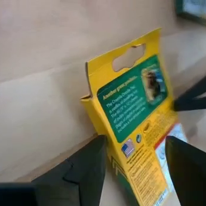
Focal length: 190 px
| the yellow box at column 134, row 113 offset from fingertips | 0.0 inches to the left / 0.5 inches up / 0.5 inches forward. |
